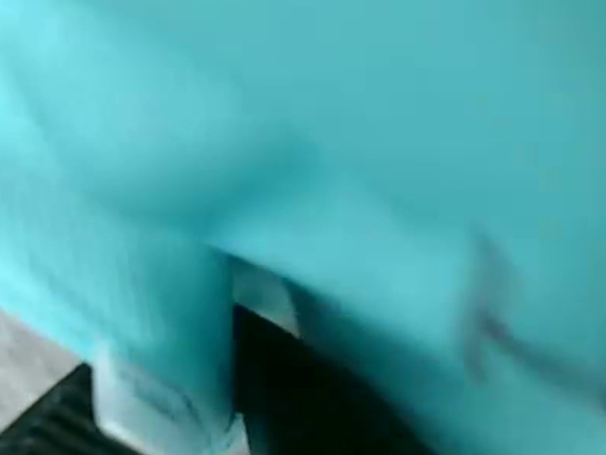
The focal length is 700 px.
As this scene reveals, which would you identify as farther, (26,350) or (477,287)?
(26,350)

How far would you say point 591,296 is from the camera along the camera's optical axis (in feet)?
0.405

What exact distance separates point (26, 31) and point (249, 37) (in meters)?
0.033

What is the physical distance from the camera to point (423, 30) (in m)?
0.100

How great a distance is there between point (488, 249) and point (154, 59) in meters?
0.062

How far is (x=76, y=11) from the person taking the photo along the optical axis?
0.331 ft

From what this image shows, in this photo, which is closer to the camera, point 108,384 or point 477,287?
point 108,384

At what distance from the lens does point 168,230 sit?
0.116 metres

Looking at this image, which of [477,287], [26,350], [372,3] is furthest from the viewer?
[26,350]

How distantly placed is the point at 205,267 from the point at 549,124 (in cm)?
5.9

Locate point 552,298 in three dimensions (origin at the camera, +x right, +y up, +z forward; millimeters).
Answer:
(43, -12, 125)

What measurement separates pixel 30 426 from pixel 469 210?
75 mm

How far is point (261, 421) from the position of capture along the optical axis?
10.5 cm

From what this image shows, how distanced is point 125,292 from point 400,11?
0.061m

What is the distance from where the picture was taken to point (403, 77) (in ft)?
0.341

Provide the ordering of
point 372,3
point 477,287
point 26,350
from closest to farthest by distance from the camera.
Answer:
point 372,3 → point 477,287 → point 26,350

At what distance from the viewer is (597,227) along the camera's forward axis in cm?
11.5

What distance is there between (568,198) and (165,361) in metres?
0.069

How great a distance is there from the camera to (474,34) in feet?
0.325

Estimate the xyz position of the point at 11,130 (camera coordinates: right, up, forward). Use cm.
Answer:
(-4.7, 1.6, 11.0)

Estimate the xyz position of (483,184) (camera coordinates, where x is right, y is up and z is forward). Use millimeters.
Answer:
(28, 7, 113)

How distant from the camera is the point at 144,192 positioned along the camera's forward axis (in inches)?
4.46
